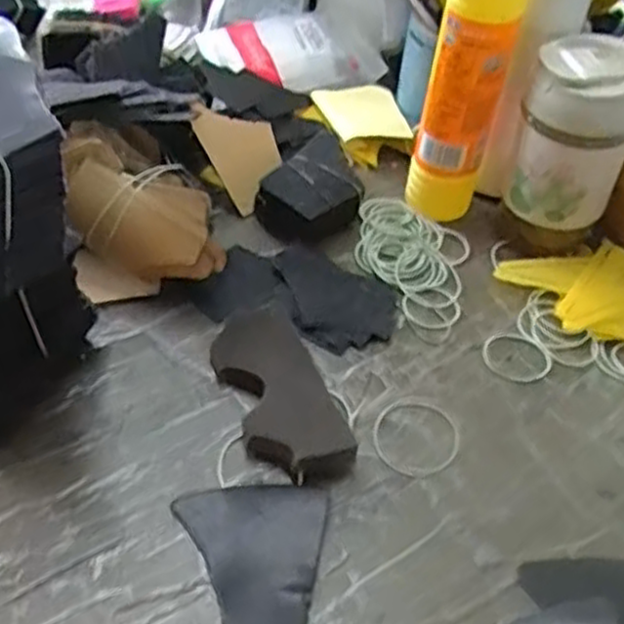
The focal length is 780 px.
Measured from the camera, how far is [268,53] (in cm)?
72.2

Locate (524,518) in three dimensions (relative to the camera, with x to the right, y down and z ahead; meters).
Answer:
(0.122, 0.118, 0.447)

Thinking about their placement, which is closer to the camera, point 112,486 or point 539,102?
point 112,486

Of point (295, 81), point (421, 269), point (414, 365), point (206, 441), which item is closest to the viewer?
point (206, 441)

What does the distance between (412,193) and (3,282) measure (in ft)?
1.139

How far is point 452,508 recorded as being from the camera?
0.448m

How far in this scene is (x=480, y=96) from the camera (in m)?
0.547

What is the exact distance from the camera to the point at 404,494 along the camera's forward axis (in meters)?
0.455

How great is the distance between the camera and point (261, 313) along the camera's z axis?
52.2 centimetres

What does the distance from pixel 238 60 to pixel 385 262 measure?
10.50 inches

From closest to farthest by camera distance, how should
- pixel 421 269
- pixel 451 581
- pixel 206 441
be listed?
pixel 451 581
pixel 206 441
pixel 421 269

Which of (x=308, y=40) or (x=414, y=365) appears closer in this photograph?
(x=414, y=365)

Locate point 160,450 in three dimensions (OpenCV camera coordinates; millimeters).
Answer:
(-89, 82, 461)

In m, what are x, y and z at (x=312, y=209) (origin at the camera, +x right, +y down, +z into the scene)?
(0.000, -0.075, 0.564)

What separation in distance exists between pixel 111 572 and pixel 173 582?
0.107 ft

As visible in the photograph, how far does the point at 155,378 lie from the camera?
0.500m

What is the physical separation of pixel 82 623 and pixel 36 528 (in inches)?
2.37

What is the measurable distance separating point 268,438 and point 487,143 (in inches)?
11.63

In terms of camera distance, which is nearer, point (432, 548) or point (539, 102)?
point (432, 548)

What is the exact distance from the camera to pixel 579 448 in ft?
1.583

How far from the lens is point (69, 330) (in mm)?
488

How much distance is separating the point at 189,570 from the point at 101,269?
21.6cm

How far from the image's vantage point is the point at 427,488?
0.458m
